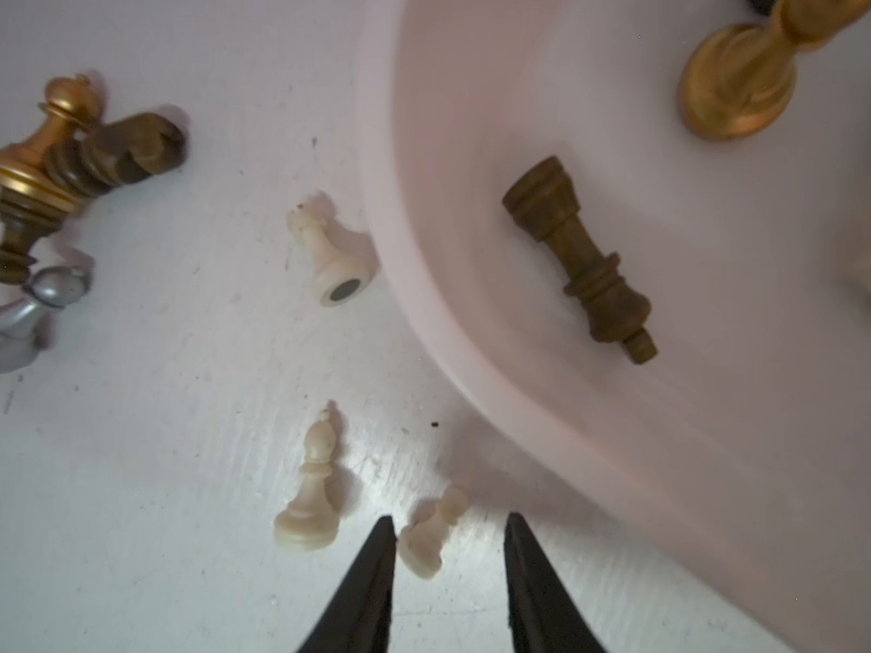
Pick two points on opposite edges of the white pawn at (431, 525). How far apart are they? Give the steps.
Real size ≈ 3.0 cm
Edge pixels: (411, 570), (450, 486)
Size in the image = √((450 - 411)² + (570 - 486)²) = 93 px
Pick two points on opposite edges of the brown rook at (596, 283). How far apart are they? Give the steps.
Real size ≈ 5.6 cm
Edge pixels: (525, 173), (647, 361)
Size in the image = √((647 - 525)² + (361 - 173)²) = 224 px
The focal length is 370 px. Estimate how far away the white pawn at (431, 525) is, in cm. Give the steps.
Depth = focal length · real size / size in the image = 370 · 3.0 / 93 = 11.9 cm
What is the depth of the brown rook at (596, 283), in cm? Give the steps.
Depth = focal length · real size / size in the image = 370 · 5.6 / 224 = 9.2 cm
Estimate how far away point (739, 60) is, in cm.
8.6
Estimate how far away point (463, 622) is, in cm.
12.4
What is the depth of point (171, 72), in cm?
12.5
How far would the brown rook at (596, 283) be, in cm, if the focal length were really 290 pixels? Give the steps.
Depth = focal length · real size / size in the image = 290 · 5.6 / 224 = 7.2 cm
